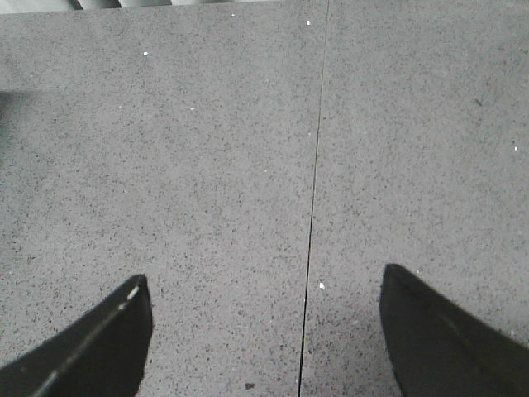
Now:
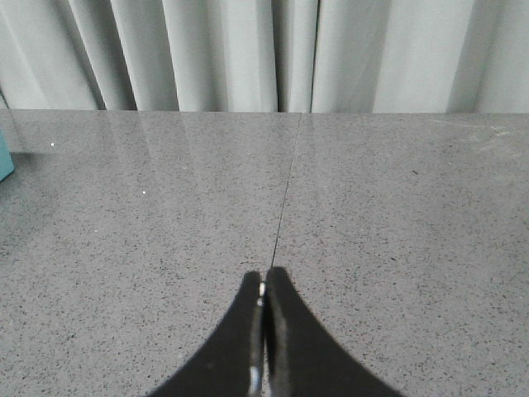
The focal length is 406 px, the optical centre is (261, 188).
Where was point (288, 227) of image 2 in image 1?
[324, 202]
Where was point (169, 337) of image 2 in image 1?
[207, 359]
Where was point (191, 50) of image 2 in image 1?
out of view
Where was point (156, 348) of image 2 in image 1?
[197, 374]
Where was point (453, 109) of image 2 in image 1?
out of view
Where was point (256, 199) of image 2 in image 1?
[282, 158]
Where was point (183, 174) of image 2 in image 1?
[191, 120]
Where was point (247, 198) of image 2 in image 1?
[272, 157]
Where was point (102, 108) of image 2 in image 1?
[78, 7]
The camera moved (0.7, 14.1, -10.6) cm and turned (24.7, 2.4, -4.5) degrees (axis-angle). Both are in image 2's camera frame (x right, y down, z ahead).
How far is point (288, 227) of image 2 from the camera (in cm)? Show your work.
Match in image 1: (324, 202)
Lens distortion: small
With the camera's turn undone = (324, 202) rotated by (-24.7, -2.4, 4.5) degrees = (304, 396)
Disparity in y = 396 − 227 = 169 px
Pixels from centre = 396 − 188 = 208 px
Depth = (focal length × move down − pixels from centre × move ahead) ÷ disparity = (406 × 14.1 − 208 × (-10.6)) ÷ 169 = (5724.6 − (-2204.8)) ÷ 169 = 7929.4 ÷ 169 = 46.9 cm
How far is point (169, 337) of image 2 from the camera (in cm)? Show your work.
Match in image 1: (207, 359)
Lens distortion: small
With the camera's turn undone = (207, 359) rotated by (-24.7, -2.4, 4.5) degrees = (139, 626)
Disparity in y = 626 − 337 = 289 px
Pixels from centre = 626 − 188 = 438 px
Depth = (focal length × move down − pixels from centre × move ahead) ÷ disparity = (406 × 14.1 − 438 × (-10.6)) ÷ 289 = (5724.6 − (-4642.8)) ÷ 289 = 10367.4 ÷ 289 = 35.9 cm
